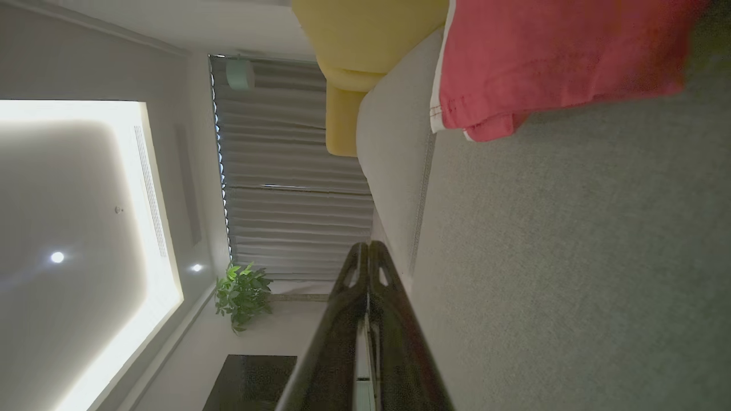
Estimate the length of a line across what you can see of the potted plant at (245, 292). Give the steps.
Actual size ≈ 71.1 cm
Edge pixels: (216, 312), (266, 278)
Size in the image = √((266 - 216)² + (312 - 278)²) = 60 px
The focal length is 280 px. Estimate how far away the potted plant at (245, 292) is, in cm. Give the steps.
Distance = focal length · actual size / size in the image = 280 · 71.1 / 60 = 331.8 cm
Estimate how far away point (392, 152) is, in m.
0.751
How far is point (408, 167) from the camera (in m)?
0.626
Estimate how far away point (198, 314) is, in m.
3.371
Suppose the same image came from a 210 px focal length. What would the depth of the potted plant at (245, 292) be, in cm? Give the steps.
Distance = focal length · actual size / size in the image = 210 · 71.1 / 60 = 248.8 cm
